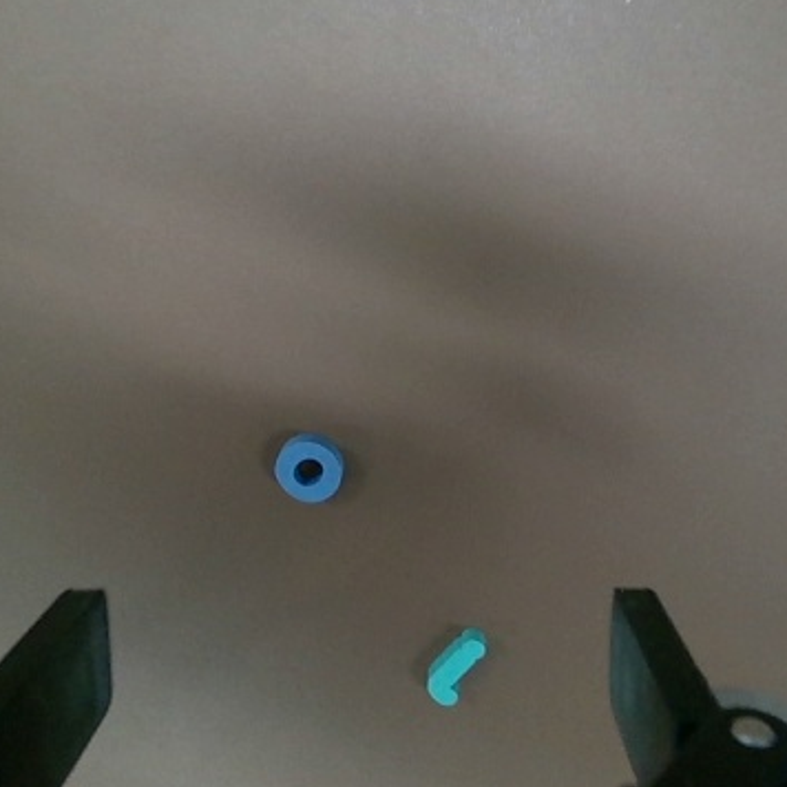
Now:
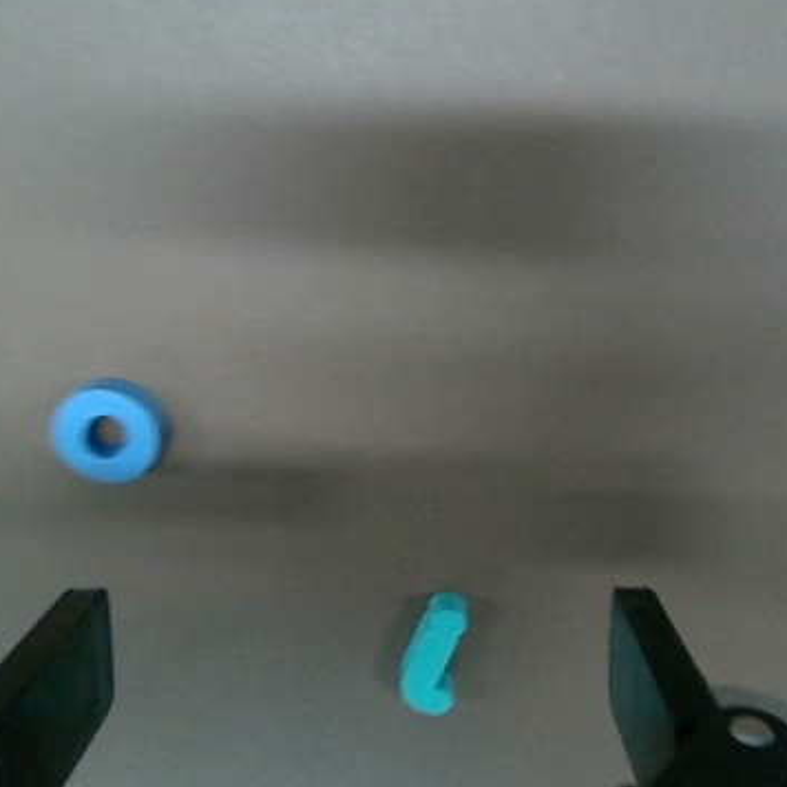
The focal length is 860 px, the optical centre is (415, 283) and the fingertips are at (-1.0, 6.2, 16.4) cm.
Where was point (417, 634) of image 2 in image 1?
[448, 650]
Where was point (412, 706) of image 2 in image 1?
[432, 697]
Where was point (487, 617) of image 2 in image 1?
[496, 651]
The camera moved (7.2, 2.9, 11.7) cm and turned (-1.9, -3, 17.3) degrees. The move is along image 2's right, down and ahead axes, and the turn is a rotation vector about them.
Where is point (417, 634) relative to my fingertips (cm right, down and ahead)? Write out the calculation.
Match in image 1: (448, 650)
Lens distortion: small
Corrected for the turn = (448, 650) rotated by (1.9, 3, -17.3) degrees = (595, 587)
Disparity in x = 595 - 417 = 178 px
Pixels from centre = 595 - 415 = 180 px
Depth = (focal length * move right - pixels from centre * move ahead) / disparity = (860 * 7.2 - 180 * 11.7) / 178 = (6192 - 2106) / 178 = 4086 / 178 = 23.0 cm
Right of the camera = (x - centre x) * depth / focal length = (417 - 415) * 23.0 / 860 = 0.1 cm
Down from the camera = (y - centre y) * depth / focal length = (634 - 283) * 23.0 / 860 = 9.4 cm
Offset = (right, down, depth) - fingertips = (0.1, 9.4, 23.0) - (-1.0, 6.2, 16.4) = (1.1, 3.2, 6.6) cm
Between the fingers? no
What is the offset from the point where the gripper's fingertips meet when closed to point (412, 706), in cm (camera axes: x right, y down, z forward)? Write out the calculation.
Match in image 1: (432, 697)
Lens distortion: small
Corrected for the turn = (432, 697) rotated by (1.9, 3, -17.3) degrees = (593, 635)
Disparity in x = 593 - 412 = 181 px
Pixels from centre = 593 - 415 = 178 px
Depth = (focal length * move right - pixels from centre * move ahead) / disparity = (860 * 7.2 - 178 * 11.7) / 181 = (6192 - 2082.6) / 181 = 4109.4 / 181 = 22.7 cm
Right of the camera = (x - centre x) * depth / focal length = (412 - 415) * 22.7 / 860 = -0.1 cm
Down from the camera = (y - centre y) * depth / focal length = (706 - 283) * 22.7 / 860 = 11.2 cm
Offset = (right, down, depth) - fingertips = (-0.1, 11.2, 22.7) - (-1.0, 6.2, 16.4) = (0.9, 5.0, 6.3) cm
Between the fingers? no
